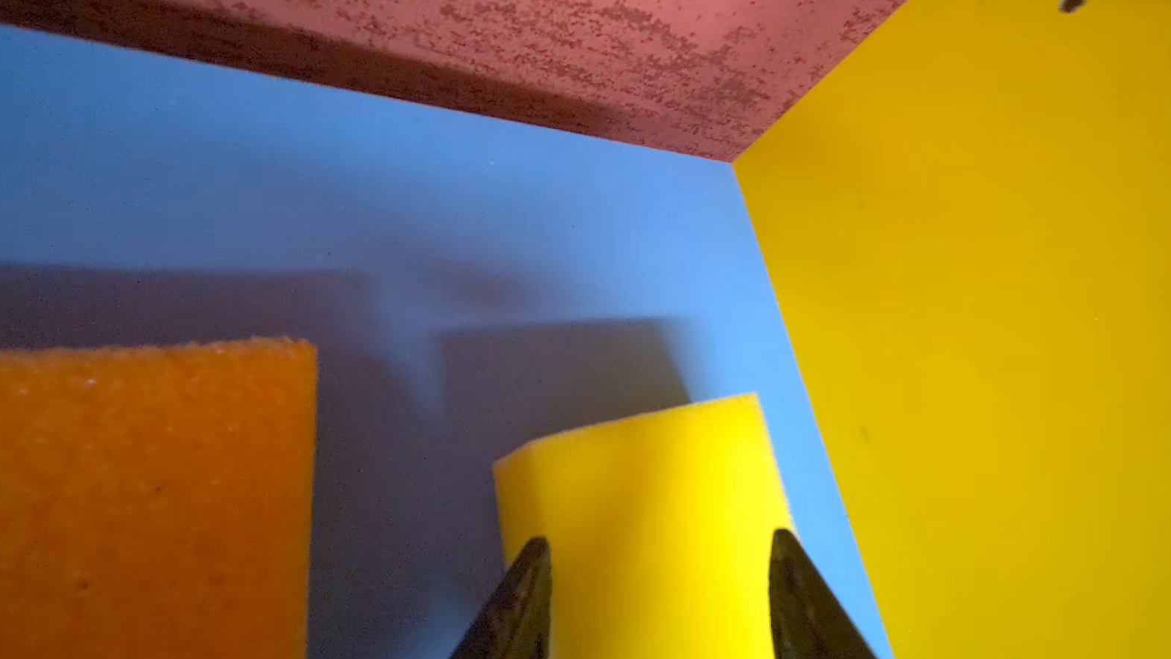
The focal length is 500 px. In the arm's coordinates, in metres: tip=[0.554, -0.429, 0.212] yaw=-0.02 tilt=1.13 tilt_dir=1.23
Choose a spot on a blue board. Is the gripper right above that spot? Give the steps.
Blue board: pixel (520, 279)
Where the gripper would land: (621, 569)
Offset right in the image ≈ -0.021 m
Offset up in the image ≈ 0.074 m
Image right, in the arm's axes = (cos(yaw), sin(yaw)) = (cos(-0.02), sin(-0.02)) = (1.000, -0.020)
Image up, in the arm's axes = (-sin(yaw), cos(yaw)) = (0.020, 1.000)
Move = offset right × image right + offset up × image up = -0.021 × (1.000, -0.020) + 0.074 × (0.020, 1.000) = (-0.020, 0.074) m
Goal = tip + move = (0.554, -0.429) + (-0.020, 0.074) = (0.534, -0.355) m
Length of the move = √((-0.020)² + 0.074²) = 0.077 m
Lined up (within 0.02 m)? 0.077 ≥ 0.02, so no
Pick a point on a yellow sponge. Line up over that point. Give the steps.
Yellow sponge: pixel (653, 498)
Where the gripper would land: (621, 569)
Offset right in the image ≈ 0.008 m
Offset up in the image ≈ 0.014 m
Image right, in the arm's axes = (cos(yaw), sin(yaw)) = (cos(-0.02), sin(-0.02)) = (1.000, -0.020)
Image up, in the arm's axes = (-sin(yaw), cos(yaw)) = (0.020, 1.000)
Move = offset right × image right + offset up × image up = 0.008 × (1.000, -0.020) + 0.014 × (0.020, 1.000) = (0.008, 0.014) m
Goal = tip + move = (0.554, -0.429) + (0.008, 0.014) = (0.562, -0.415) m
Length of the move = √(0.008² + 0.014²) = 0.016 m
Lined up to begin with (within 0.02 m)? 0.016 < 0.02, so yes
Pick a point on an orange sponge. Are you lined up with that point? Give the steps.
Orange sponge: pixel (134, 461)
Where the gripper would land: (621, 569)
Offset right in the image ≈ -0.082 m
Offset up in the image ≈ 0.013 m
Image right, in the arm's axes = (cos(yaw), sin(yaw)) = (cos(-0.02), sin(-0.02)) = (1.000, -0.020)
Image up, in the arm's axes = (-sin(yaw), cos(yaw)) = (0.020, 1.000)
Move = offset right × image right + offset up × image up = -0.082 × (1.000, -0.020) + 0.013 × (0.020, 1.000) = (-0.082, 0.015) m
Goal = tip + move = (0.554, -0.429) + (-0.082, 0.015) = (0.472, -0.414) m
Length of the move = √((-0.082)² + 0.015²) = 0.083 m
Lined up (within 0.02 m)? 0.083 ≥ 0.02, so no
